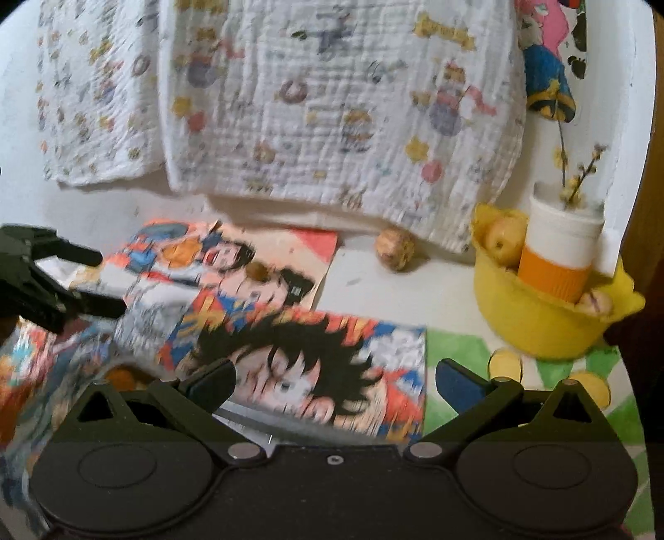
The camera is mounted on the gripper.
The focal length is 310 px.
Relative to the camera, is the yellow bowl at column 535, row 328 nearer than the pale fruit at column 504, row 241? Yes
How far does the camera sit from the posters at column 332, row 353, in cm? 29.1 cm.
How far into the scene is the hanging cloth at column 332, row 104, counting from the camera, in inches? About 12.7 in from the camera.
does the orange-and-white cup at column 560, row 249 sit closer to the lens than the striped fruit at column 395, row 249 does Yes
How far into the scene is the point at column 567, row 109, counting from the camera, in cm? Estimated at 25.7 cm.
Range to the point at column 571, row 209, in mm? Around 209 mm.
